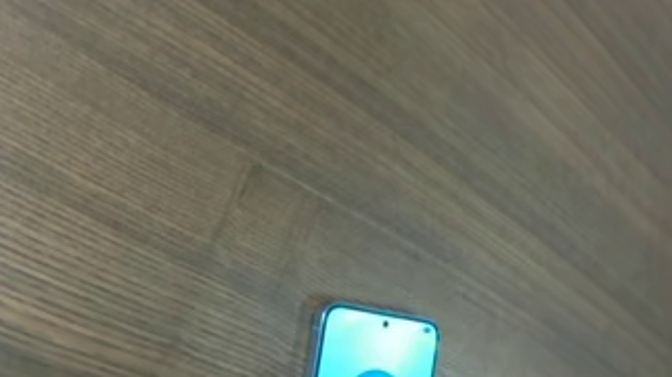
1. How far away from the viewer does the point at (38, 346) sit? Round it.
22 centimeters
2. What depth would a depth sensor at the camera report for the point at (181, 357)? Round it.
25 centimeters
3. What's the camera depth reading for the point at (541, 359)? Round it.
39 centimeters
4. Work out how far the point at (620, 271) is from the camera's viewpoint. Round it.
44 centimeters
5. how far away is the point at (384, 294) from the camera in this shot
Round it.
32 centimeters
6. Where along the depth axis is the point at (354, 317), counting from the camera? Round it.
29 centimeters
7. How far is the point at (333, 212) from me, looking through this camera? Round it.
30 centimeters
